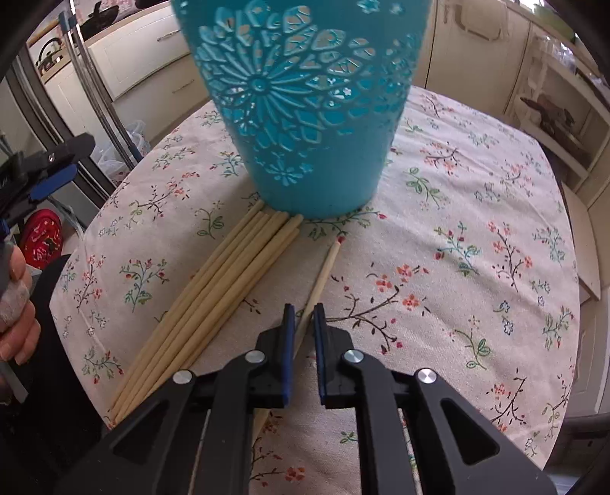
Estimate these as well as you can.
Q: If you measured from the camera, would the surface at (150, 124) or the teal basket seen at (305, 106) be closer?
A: the teal basket seen at (305, 106)
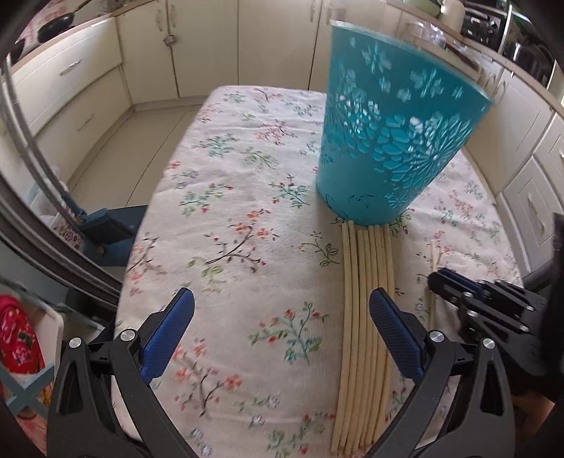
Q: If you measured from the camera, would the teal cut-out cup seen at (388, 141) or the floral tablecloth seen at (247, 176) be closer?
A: the teal cut-out cup
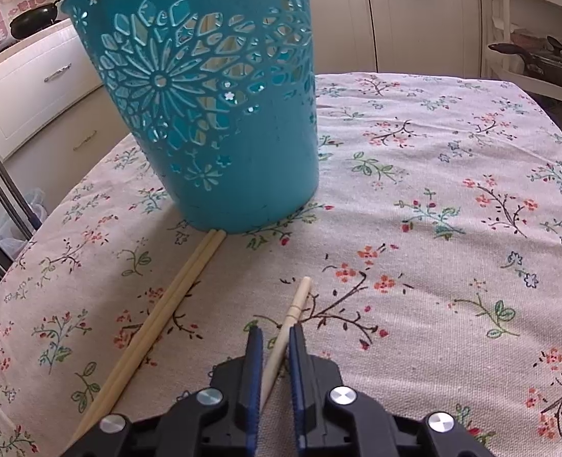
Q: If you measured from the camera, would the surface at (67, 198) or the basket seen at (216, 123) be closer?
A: the basket seen at (216, 123)
